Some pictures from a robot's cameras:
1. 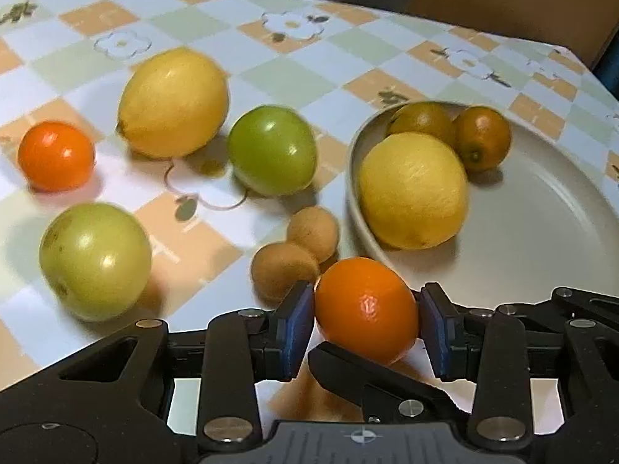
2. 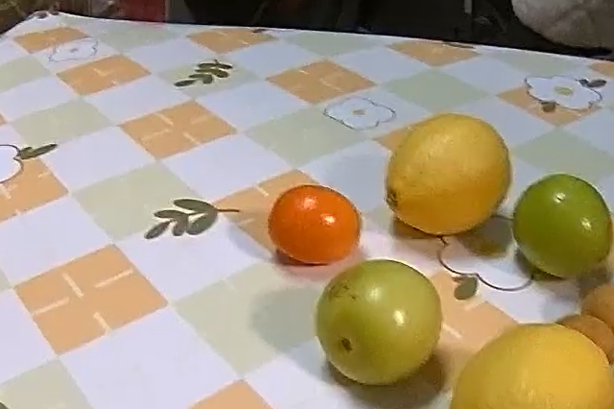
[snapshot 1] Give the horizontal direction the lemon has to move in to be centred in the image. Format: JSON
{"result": "left"}

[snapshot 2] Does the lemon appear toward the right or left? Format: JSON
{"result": "right"}

